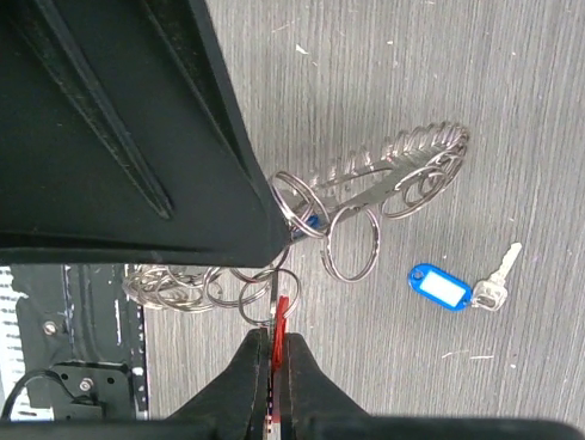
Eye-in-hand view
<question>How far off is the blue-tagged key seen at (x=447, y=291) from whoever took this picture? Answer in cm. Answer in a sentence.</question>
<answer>The blue-tagged key seen at (x=447, y=291) is at a depth of 34.3 cm.</answer>
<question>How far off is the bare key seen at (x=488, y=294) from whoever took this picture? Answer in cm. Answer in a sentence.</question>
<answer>The bare key seen at (x=488, y=294) is at a depth of 34.3 cm.</answer>
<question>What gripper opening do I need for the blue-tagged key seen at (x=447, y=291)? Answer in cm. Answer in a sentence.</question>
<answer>In reality, the blue-tagged key seen at (x=447, y=291) is 2.2 cm wide.</answer>
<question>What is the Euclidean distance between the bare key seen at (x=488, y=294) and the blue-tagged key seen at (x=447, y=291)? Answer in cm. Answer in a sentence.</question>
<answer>The straight-line distance between the bare key seen at (x=488, y=294) and the blue-tagged key seen at (x=447, y=291) is 3.1 cm.</answer>
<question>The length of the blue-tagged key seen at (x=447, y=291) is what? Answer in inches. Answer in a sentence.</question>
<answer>The object referred to as the blue-tagged key seen at (x=447, y=291) is roughly 1.9 in long.</answer>
